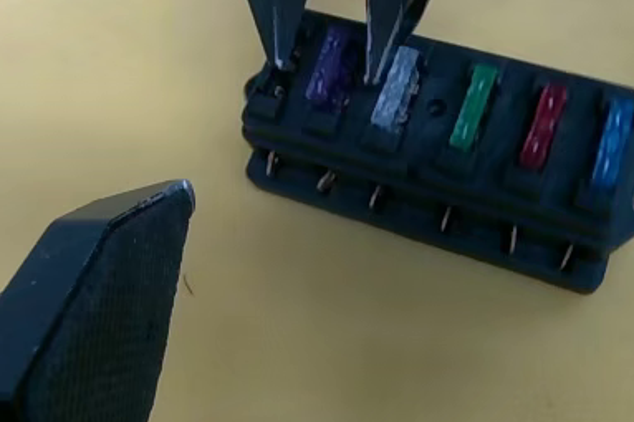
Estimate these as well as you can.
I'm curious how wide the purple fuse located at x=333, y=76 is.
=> That'd be about 1.0 cm.
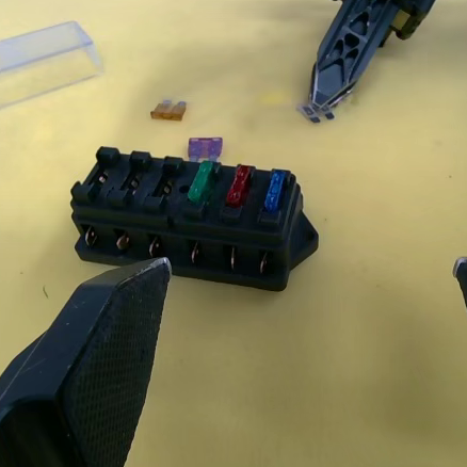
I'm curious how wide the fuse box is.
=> That'd be about 4.7 cm.
